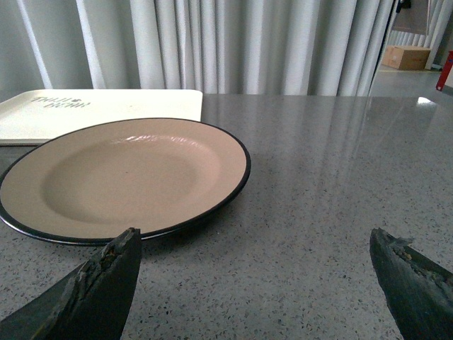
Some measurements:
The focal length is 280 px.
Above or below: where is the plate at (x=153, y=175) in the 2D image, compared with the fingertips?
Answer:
above
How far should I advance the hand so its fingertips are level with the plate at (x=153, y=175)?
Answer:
19.3 centimeters
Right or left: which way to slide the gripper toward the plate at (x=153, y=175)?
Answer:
left
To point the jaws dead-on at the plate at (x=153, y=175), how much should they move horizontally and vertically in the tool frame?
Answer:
left by 9.0 centimeters / down by 8.8 centimeters
